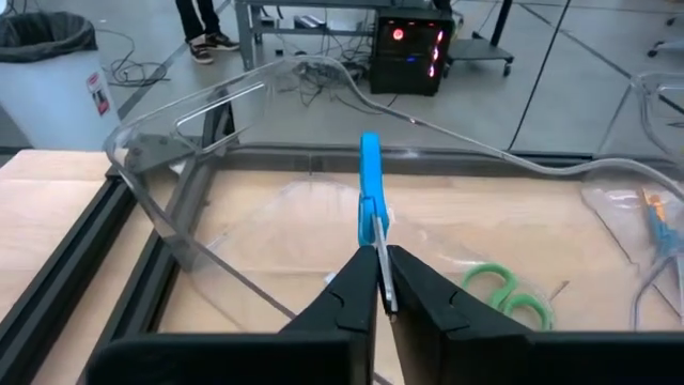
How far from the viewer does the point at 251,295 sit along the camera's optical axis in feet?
0.758

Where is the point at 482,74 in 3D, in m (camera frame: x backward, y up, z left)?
(-2.654, 0.937, -1.060)

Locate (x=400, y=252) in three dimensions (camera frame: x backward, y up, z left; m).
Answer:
(-0.100, -0.016, -0.016)

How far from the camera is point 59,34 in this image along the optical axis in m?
1.389

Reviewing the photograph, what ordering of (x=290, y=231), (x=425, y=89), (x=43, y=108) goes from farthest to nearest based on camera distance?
(x=425, y=89) > (x=43, y=108) > (x=290, y=231)

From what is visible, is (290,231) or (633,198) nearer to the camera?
(290,231)

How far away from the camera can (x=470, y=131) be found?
2.017 meters

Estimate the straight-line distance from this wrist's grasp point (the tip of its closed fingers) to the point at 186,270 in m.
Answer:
0.179

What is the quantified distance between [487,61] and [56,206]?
3151 millimetres

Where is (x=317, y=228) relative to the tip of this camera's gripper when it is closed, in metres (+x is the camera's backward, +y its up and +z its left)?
(-0.168, -0.007, 0.032)

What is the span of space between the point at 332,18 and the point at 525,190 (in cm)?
253.0

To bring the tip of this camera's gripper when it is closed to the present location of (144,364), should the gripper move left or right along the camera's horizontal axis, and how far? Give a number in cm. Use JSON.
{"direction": "left", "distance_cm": 3.1}

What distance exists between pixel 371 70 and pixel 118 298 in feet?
7.313

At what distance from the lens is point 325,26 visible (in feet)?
8.089

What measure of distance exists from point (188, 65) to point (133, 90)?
470 millimetres

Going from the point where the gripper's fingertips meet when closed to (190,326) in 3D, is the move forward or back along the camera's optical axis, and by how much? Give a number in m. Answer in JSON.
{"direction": "forward", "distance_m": 0.103}

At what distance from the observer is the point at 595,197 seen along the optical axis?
0.324 metres

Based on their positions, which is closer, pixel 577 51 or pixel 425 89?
pixel 425 89

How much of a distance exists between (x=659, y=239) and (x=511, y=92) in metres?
2.458

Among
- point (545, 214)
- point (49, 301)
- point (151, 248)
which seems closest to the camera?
point (49, 301)

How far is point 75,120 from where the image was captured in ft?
4.580

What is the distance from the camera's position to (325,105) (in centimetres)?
210.5

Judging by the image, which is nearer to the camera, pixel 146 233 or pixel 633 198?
pixel 146 233

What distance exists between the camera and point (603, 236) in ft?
0.949

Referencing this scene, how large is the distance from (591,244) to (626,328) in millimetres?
75

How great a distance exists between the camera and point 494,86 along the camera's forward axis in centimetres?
249.8

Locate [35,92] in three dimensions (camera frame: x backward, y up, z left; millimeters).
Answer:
(-1254, 378, 1132)
